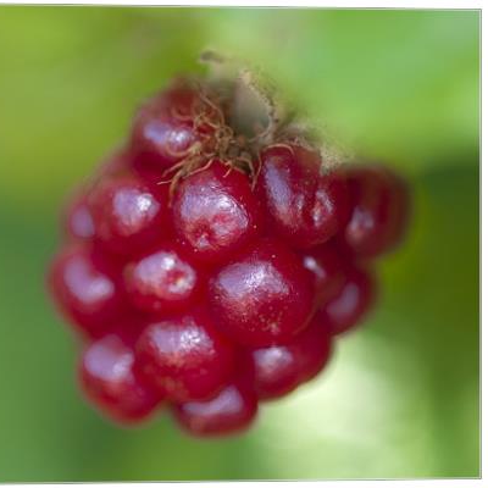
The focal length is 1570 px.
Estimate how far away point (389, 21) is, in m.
0.077
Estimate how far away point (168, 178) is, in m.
0.076
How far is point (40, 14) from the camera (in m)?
0.094
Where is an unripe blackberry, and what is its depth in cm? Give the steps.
Position in the image: (218, 258)
Edge pixels: (96, 406), (319, 136)
Size in the image = √((319 − 96)² + (406 − 136)²) = 350 px
True size ≈ 1.7 cm
Depth = focal length × true size / size in the image = 1570 × 1.7 / 350 = 7.6 cm
